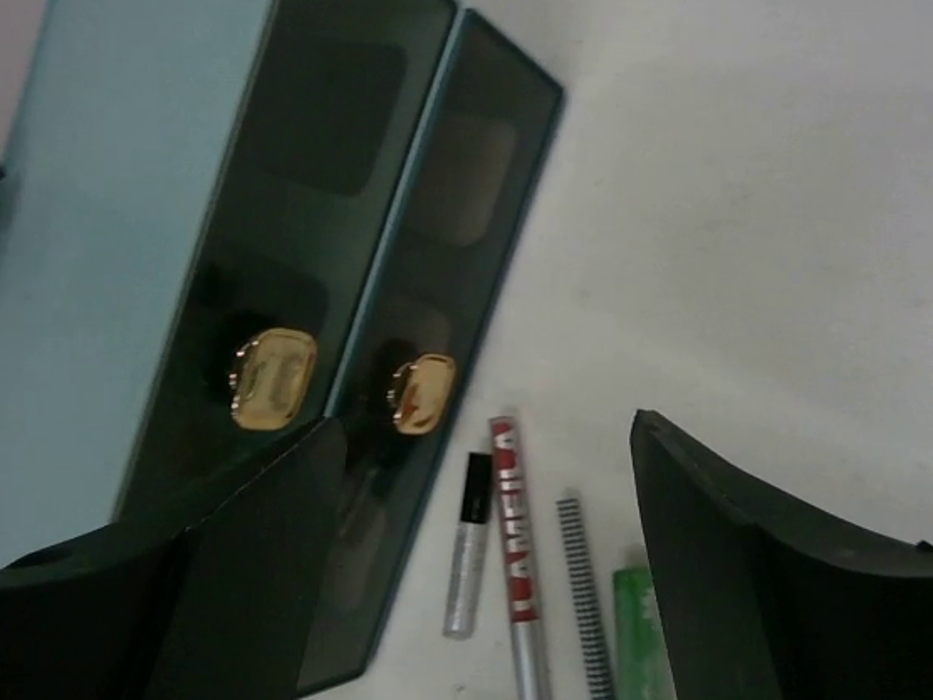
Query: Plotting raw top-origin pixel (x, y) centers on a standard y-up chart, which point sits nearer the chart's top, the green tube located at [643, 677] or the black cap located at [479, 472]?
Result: the green tube
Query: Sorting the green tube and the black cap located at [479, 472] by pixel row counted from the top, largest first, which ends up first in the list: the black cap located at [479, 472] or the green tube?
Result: the green tube
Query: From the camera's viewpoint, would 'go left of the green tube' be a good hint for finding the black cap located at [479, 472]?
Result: yes
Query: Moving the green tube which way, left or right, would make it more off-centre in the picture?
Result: right
